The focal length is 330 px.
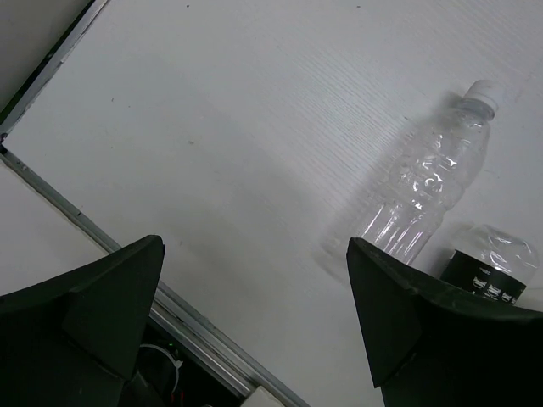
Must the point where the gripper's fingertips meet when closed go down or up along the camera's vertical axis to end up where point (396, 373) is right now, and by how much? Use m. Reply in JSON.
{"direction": "down", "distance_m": 0.031}

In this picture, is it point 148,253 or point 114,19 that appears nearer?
point 148,253

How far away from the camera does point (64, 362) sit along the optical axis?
0.08m

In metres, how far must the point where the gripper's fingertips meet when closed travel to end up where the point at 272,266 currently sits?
0.20

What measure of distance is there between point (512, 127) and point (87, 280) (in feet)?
1.28

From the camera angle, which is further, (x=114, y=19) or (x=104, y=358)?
(x=114, y=19)

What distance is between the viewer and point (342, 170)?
337mm

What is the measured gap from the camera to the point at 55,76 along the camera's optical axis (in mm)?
339

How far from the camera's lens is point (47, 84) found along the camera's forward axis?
34.1 centimetres

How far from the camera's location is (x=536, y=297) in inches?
13.44

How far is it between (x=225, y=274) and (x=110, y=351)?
0.818 ft

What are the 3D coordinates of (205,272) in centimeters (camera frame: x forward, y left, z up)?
(35.2, 6.3, -7.0)

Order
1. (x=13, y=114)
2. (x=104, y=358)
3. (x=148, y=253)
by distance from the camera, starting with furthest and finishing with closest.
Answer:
(x=13, y=114)
(x=148, y=253)
(x=104, y=358)

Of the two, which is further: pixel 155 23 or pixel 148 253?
pixel 155 23

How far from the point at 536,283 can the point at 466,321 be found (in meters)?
0.38

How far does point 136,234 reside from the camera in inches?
13.80

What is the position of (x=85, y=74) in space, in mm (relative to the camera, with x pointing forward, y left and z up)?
(338, 184, 136)

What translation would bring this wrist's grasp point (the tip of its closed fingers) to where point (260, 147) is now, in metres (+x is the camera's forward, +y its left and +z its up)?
(0.189, -0.001, 0.077)

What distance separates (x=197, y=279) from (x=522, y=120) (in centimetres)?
36.6

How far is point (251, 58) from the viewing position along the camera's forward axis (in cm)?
33.0

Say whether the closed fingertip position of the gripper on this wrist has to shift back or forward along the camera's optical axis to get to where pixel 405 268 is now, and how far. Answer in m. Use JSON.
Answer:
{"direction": "back", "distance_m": 0.046}

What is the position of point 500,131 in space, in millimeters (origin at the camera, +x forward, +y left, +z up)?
(328, -234, 75)

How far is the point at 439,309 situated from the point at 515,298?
0.944 feet

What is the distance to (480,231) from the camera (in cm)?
31.2

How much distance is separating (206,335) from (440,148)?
0.31 metres

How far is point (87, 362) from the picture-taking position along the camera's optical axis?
0.09m

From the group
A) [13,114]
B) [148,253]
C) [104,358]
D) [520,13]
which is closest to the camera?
[104,358]
